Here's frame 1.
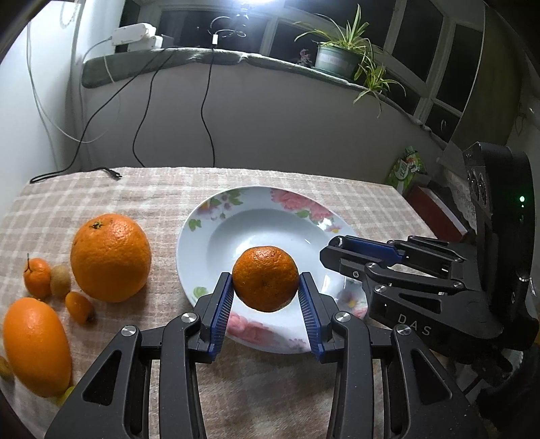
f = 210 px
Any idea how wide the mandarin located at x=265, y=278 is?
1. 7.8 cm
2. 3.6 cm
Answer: 2
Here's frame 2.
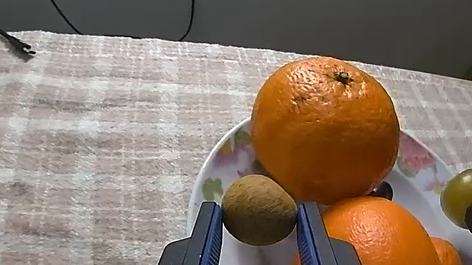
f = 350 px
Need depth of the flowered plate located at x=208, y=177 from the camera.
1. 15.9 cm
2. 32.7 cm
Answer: 1
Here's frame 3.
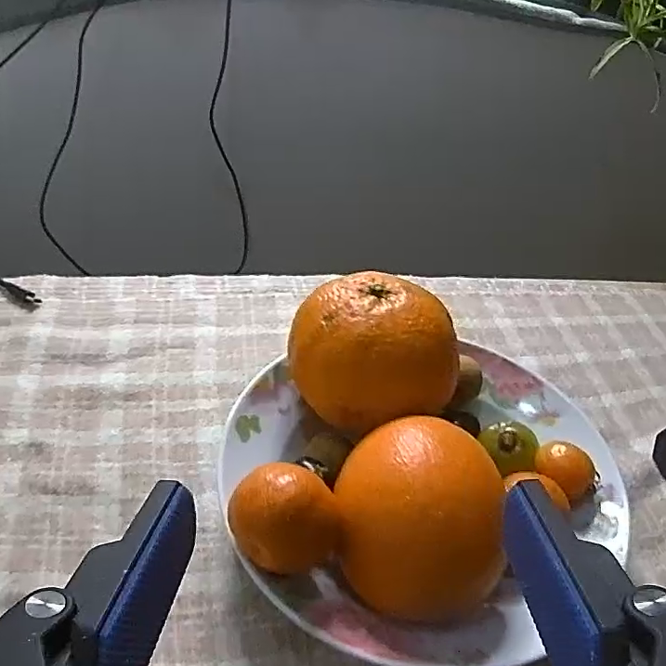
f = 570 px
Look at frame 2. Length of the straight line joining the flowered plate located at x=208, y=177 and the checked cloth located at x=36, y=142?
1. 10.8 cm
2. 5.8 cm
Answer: 1
